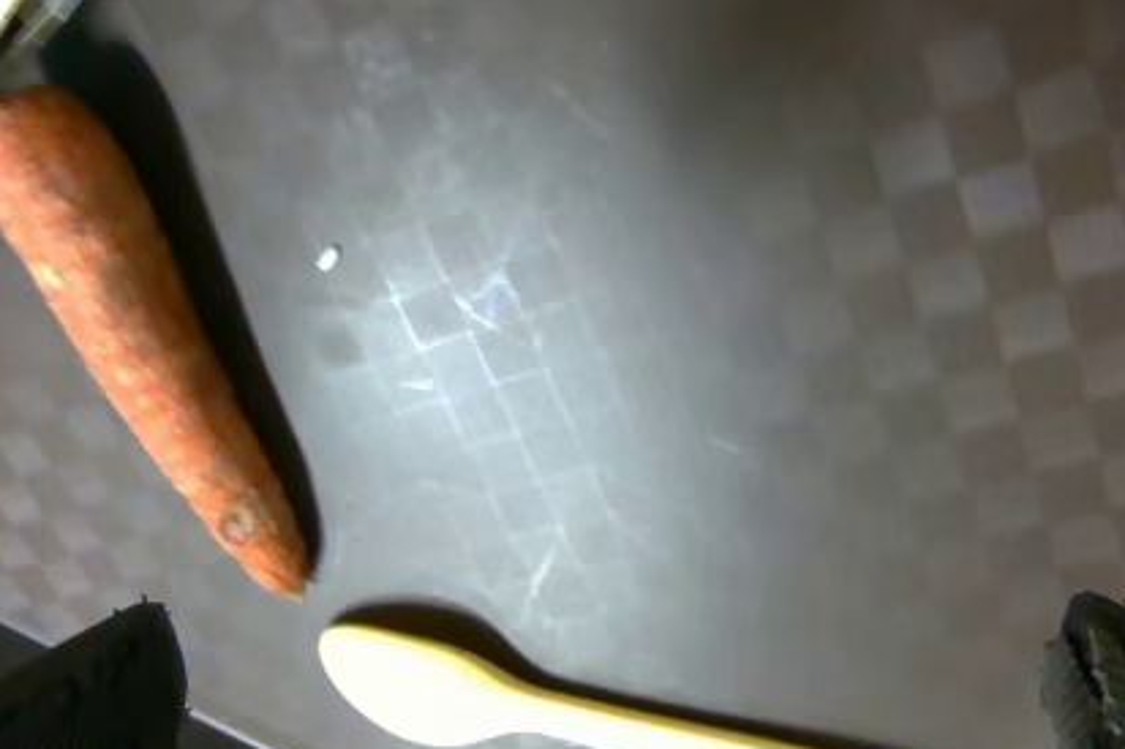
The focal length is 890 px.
### If I crop a thin strip at a time from the right side, which of the carrot at [58, 183] or the pale yellow spoon at [439, 698] stays in the picture longer?
the carrot

### If the photo were flipped upside down, which of the pale yellow spoon at [439, 698] or the carrot at [58, 183] would end up nearer the top edge?
the pale yellow spoon

### If the carrot at [58, 183] drifted to the left in the image and the pale yellow spoon at [439, 698] didn't move, would the two get closer horizontally?
no

